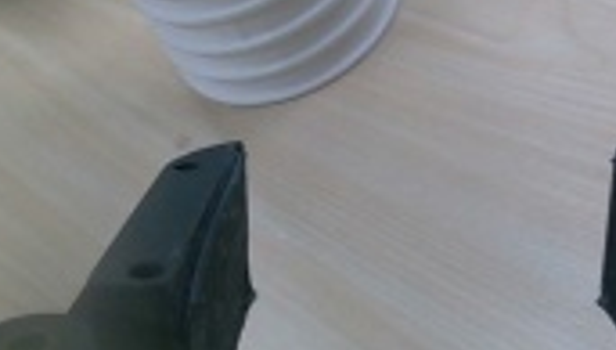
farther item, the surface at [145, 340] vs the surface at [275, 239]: The surface at [275, 239].
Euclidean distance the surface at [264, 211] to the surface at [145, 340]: 16.5 cm.
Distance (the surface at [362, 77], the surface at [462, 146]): 4.8 cm.
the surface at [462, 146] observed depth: 22.4 cm.
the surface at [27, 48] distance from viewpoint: 34.0 cm.
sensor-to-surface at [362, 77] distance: 25.6 cm.
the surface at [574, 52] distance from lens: 22.9 cm.
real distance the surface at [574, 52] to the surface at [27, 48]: 22.9 cm.
